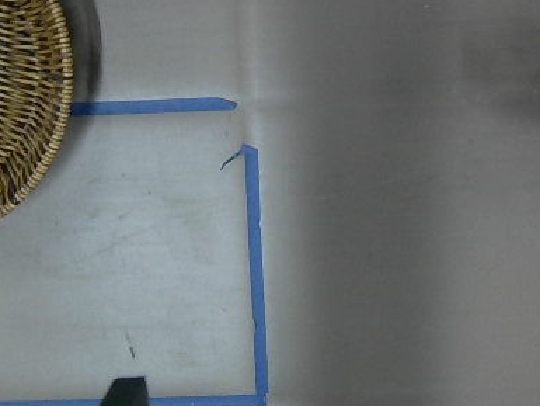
The estimated depth of point (348, 306) from the camera is 51.0 centimetres.
The distance between the lens and point (174, 380) is 53.2 centimetres.
As the crow flies, point (435, 399) to point (218, 37) is 33.1 centimetres.
From the viewpoint of this photo, point (218, 37) is 45.9 centimetres away.
Comparing how far point (435, 399) and point (397, 9) are from the camera, the nearer is point (397, 9).
Point (382, 246) lies at roughly 49.7 centimetres from the camera.
Going straight from point (191, 398) to point (382, 246) covers 19.7 centimetres.
